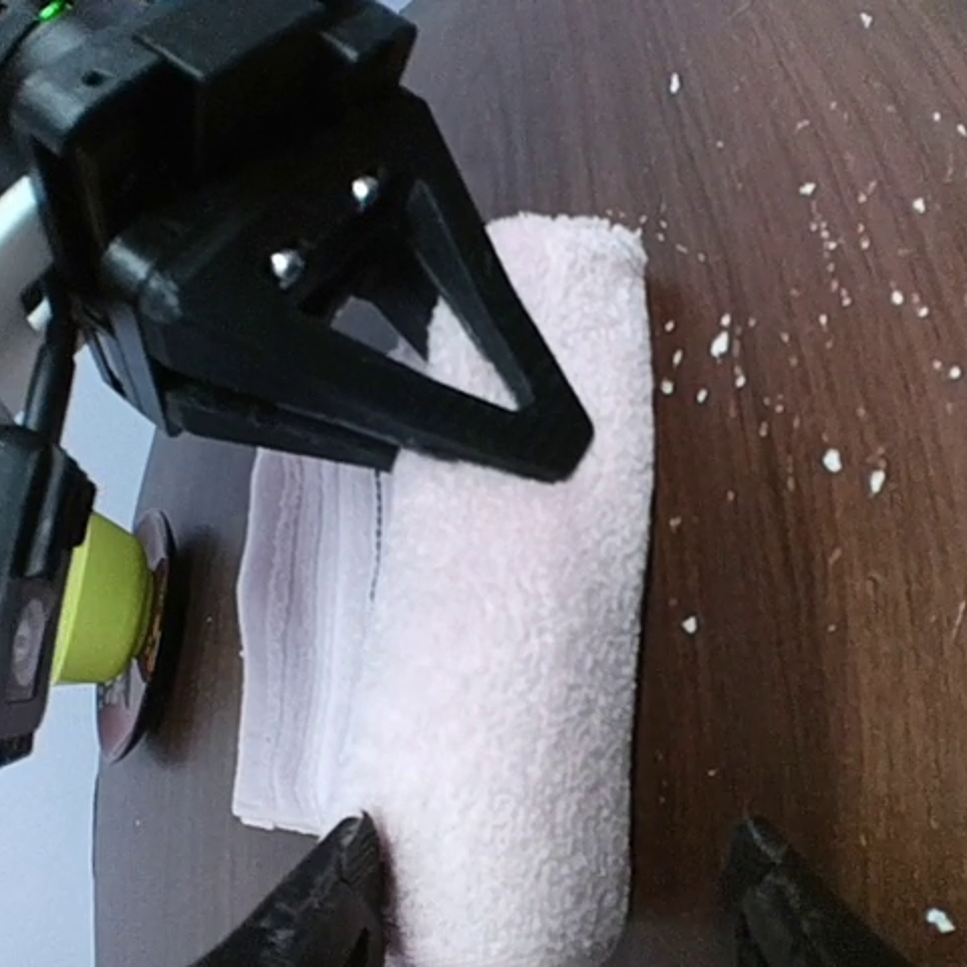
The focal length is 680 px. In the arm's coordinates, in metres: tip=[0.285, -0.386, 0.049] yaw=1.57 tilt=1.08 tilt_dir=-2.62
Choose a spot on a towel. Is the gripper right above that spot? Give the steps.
Towel: pixel (440, 613)
Spot straight below the gripper: (616, 849)
Gap right in the picture ≈ -0.016 m
Gap up in the picture ≈ 0.039 m
Picture right, in the arm's axes = (cos(yaw), sin(yaw)) = (cos(1.57), sin(1.57)) = (0.001, 1.000)
Picture up, in the arm's axes = (-sin(yaw), cos(yaw)) = (-1.000, 0.001)
Move = gap right · picture right + gap up · picture up = -0.016 · (0.001, 1.000) + 0.039 · (-1.000, 0.001) = (-0.039, -0.016) m
Goal = tip + move = (0.285, -0.386) + (-0.039, -0.016) = (0.246, -0.402) m
Distance to move = √((-0.039)² + (-0.016)²) = 0.042 m
Lined up (within 0.02 m)? 0.042 ≥ 0.02, so no
